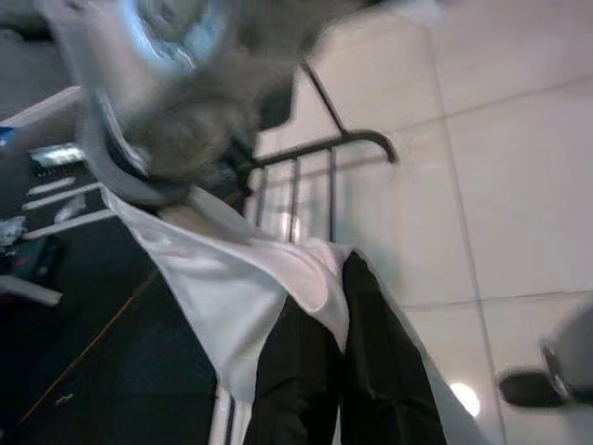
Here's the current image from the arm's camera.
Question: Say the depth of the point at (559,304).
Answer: Around 70.6cm.

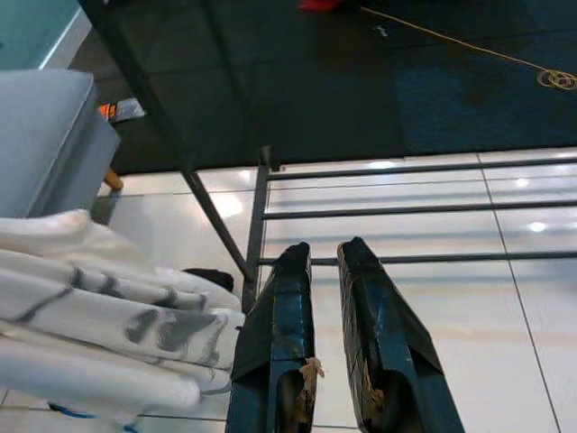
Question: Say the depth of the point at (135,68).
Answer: Around 34.5cm.

